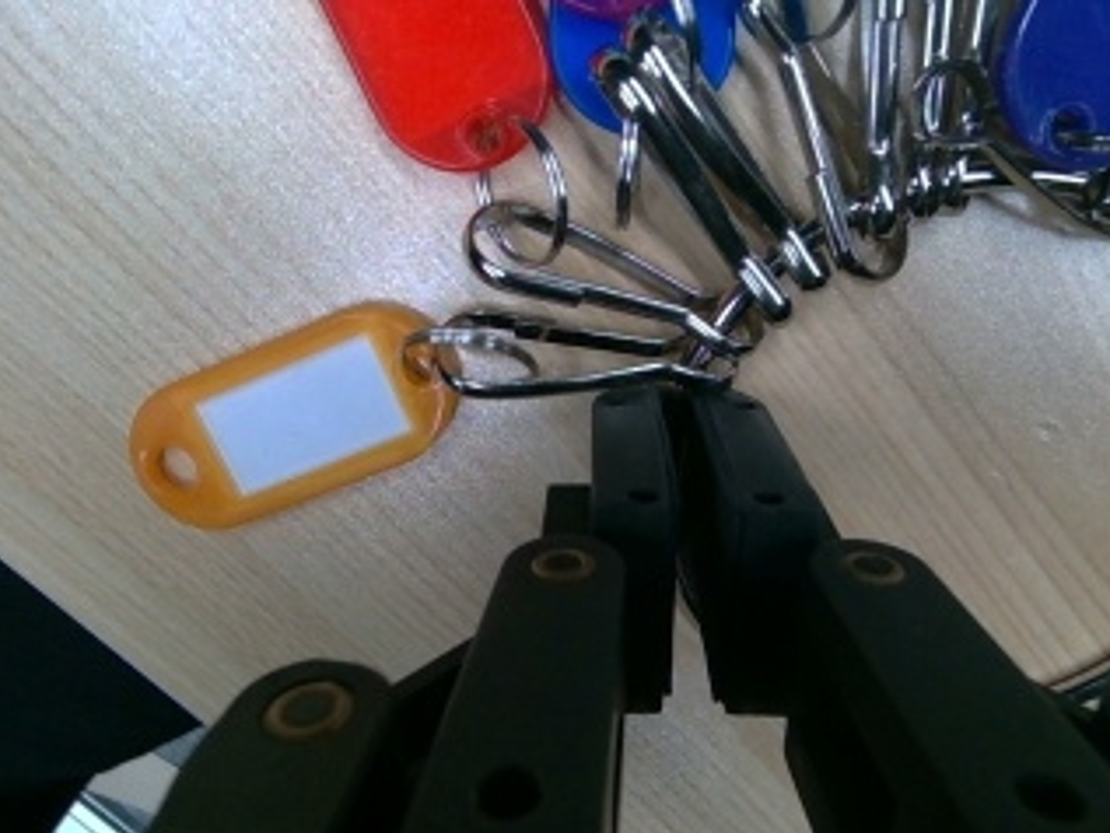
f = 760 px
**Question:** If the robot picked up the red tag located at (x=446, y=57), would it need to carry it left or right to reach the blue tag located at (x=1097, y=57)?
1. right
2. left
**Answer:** 1.

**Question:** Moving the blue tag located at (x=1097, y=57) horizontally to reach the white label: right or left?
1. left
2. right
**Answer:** 1.

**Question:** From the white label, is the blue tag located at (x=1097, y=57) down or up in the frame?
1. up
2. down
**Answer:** 1.

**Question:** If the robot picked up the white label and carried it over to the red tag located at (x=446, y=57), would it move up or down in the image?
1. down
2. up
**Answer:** 2.

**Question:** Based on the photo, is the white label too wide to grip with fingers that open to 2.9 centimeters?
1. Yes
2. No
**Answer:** 2.

